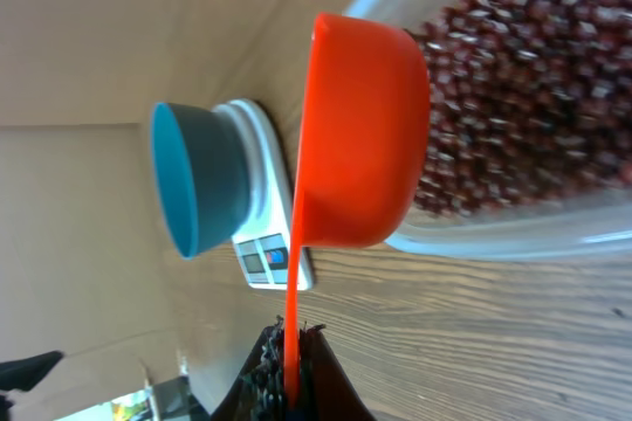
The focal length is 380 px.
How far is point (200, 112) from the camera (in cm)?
37.1
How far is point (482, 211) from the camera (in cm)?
16.6
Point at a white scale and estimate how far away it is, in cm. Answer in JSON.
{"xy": [261, 239], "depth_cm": 42.7}
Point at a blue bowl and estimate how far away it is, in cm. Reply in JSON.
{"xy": [196, 144], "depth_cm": 33.9}
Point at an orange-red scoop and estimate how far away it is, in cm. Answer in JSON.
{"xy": [365, 115], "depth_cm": 9.0}
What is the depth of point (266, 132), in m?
0.382
